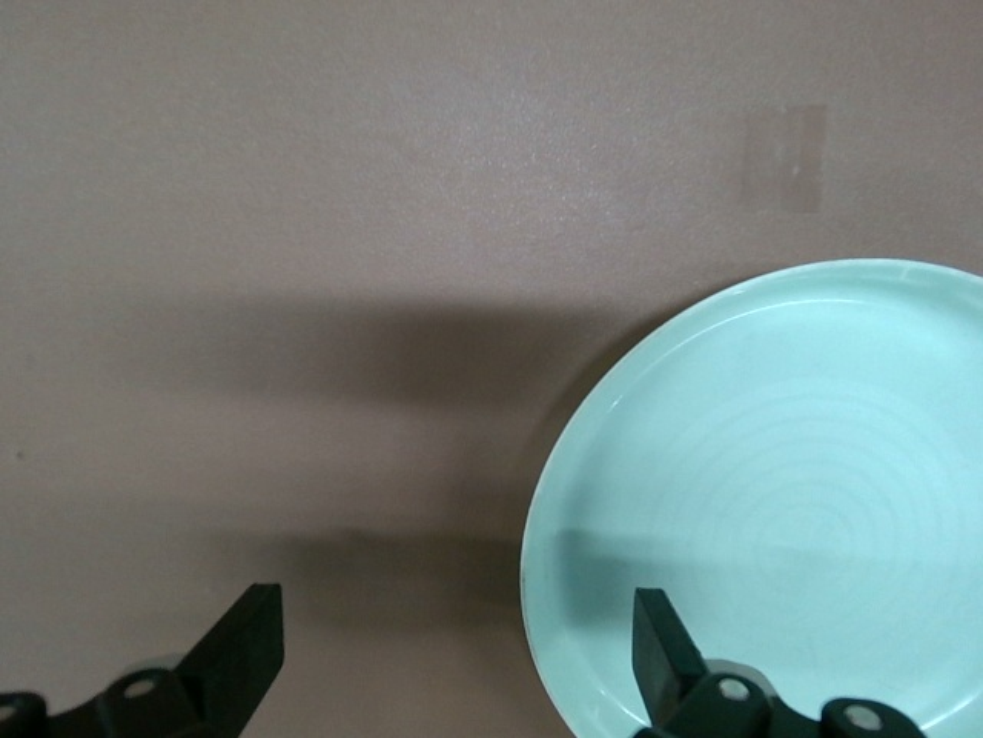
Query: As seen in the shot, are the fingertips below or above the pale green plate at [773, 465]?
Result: below
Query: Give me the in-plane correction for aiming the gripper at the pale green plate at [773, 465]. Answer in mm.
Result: 96 millimeters right and 33 millimeters up
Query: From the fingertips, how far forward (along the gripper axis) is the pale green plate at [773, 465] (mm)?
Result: 23 millimeters
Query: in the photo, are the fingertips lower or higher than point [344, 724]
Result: higher
